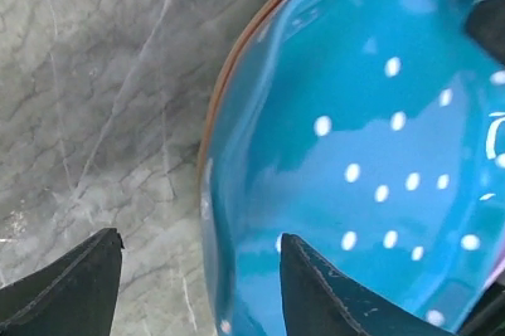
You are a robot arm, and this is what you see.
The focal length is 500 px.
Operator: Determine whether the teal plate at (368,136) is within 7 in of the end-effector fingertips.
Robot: yes
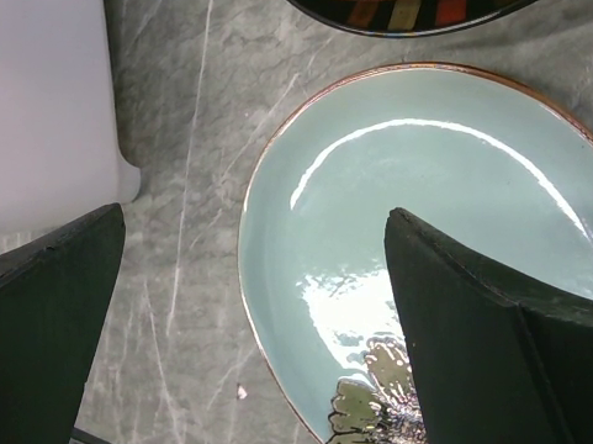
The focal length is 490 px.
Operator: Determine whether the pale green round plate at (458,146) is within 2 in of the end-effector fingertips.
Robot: no
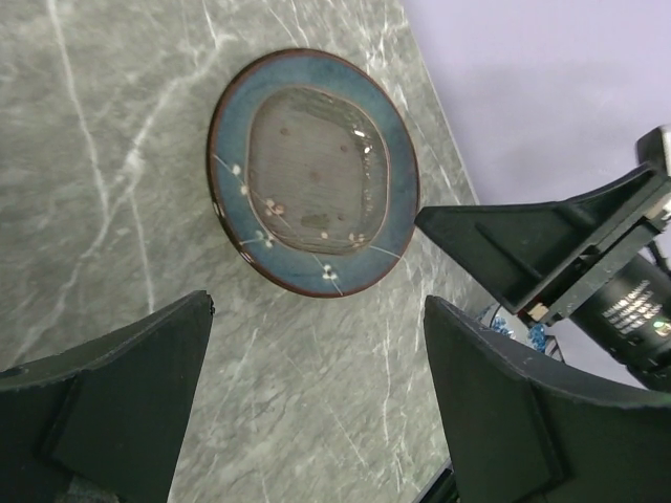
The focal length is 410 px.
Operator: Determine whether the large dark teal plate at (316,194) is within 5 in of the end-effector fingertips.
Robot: no
